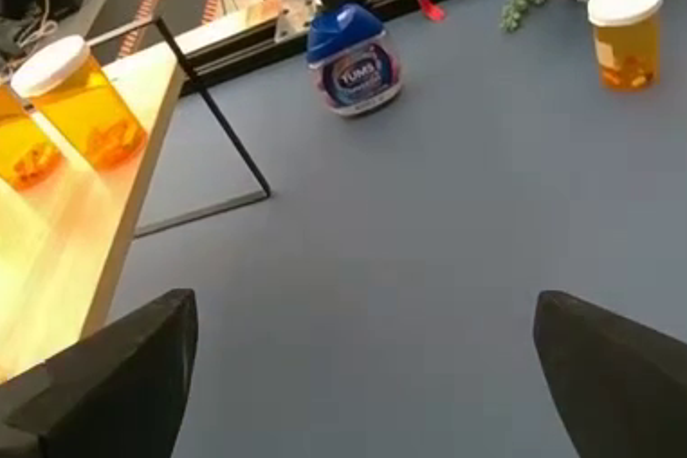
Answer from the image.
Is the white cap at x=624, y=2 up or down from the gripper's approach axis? Up.
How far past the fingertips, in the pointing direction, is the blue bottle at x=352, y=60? 41.1cm.
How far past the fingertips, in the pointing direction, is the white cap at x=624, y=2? 32.0cm.
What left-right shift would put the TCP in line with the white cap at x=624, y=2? Right 19.7cm.
